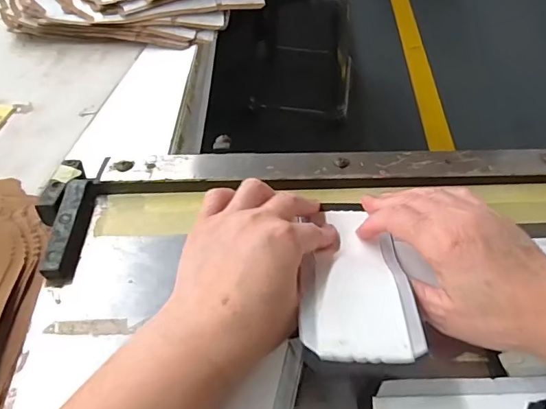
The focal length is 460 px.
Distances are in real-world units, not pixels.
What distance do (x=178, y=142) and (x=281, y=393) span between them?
38.3 cm

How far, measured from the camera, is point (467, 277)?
275 mm

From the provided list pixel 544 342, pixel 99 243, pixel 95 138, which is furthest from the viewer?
pixel 95 138

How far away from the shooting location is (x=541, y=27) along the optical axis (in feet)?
6.965

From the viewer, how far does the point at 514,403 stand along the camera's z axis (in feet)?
0.909

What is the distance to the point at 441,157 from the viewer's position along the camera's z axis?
15.63 inches

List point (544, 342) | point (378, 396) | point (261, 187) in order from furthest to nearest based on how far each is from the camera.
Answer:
point (261, 187), point (378, 396), point (544, 342)

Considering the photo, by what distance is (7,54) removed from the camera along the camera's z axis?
696 mm

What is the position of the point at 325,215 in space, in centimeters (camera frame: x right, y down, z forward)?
(4.2, 0.7, 37.0)

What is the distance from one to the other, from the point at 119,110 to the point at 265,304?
1.453 feet

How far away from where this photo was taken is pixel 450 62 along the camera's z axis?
8.086 ft

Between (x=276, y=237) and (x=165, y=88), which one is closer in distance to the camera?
(x=276, y=237)

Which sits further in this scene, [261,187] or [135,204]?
[135,204]

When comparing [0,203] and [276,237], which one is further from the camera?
[0,203]

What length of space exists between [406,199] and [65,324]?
250 mm

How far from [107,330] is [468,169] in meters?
0.304

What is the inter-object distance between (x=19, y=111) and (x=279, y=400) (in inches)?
21.21

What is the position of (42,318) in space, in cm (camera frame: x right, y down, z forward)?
(-15.5, 7.5, 32.4)

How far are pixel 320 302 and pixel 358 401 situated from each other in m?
0.063

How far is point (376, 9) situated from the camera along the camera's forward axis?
6.966ft

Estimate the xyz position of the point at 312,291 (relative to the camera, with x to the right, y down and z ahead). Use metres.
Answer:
(0.025, 0.053, 0.294)

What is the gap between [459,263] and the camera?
0.911 feet

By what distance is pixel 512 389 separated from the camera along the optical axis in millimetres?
283
